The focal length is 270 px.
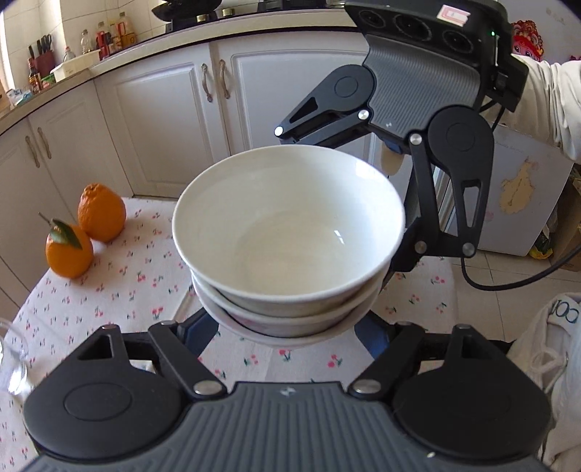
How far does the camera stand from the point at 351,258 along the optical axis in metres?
0.14

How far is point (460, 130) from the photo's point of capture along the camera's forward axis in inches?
4.64

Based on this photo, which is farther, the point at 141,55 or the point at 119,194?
the point at 119,194

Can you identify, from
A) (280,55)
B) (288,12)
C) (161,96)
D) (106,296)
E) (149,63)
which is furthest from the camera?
(161,96)

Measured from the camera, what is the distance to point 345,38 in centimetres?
57.5

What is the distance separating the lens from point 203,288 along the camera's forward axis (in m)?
0.10

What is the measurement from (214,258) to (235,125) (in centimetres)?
86.6

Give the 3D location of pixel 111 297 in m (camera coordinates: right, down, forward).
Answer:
(-0.221, 0.067, 0.284)

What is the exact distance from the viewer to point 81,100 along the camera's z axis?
0.77 metres

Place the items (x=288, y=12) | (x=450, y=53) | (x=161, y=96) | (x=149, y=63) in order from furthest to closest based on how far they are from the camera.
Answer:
(x=161, y=96), (x=149, y=63), (x=288, y=12), (x=450, y=53)

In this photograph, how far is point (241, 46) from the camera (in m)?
0.65

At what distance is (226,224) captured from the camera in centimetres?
14.3

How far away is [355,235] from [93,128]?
4.157 ft

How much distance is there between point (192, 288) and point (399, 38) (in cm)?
29.9

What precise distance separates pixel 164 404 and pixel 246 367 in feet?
0.62

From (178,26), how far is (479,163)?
113.2 centimetres

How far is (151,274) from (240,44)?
0.73m

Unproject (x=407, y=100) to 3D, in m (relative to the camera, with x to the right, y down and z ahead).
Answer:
(0.072, -0.086, 0.134)

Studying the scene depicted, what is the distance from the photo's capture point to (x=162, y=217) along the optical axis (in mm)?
390

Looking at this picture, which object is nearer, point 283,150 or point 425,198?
point 425,198

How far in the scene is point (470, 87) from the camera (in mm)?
109

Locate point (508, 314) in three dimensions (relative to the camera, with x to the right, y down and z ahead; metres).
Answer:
(0.837, 0.268, 0.743)

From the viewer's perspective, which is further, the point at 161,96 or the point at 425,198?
the point at 161,96
